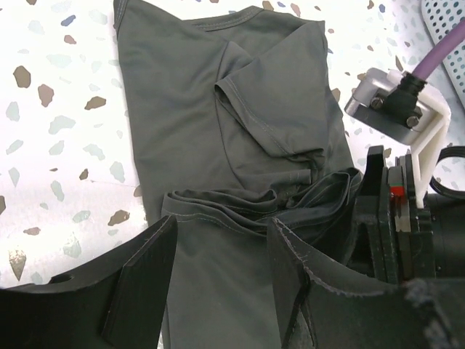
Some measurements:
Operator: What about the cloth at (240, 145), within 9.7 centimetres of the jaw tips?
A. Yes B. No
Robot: B
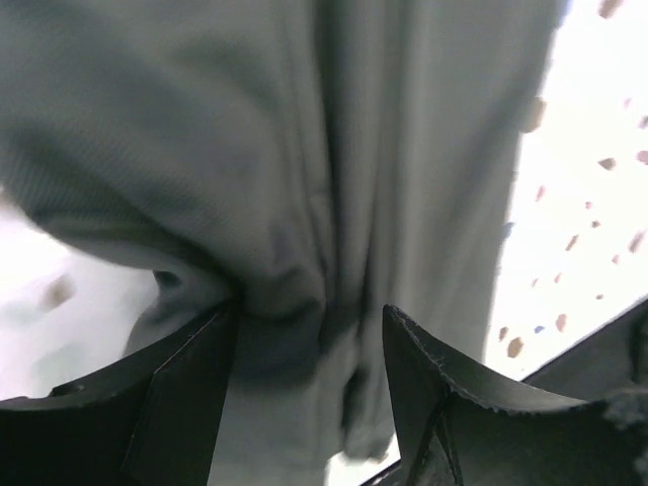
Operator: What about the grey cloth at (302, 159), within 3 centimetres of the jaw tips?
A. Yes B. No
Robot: B
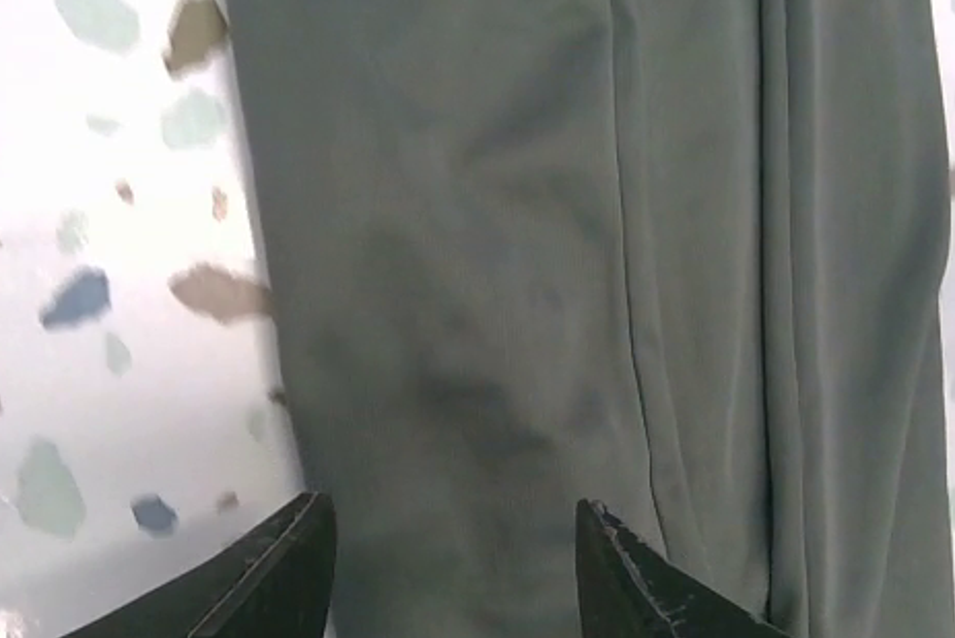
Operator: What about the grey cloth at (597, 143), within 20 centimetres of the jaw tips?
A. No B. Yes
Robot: B
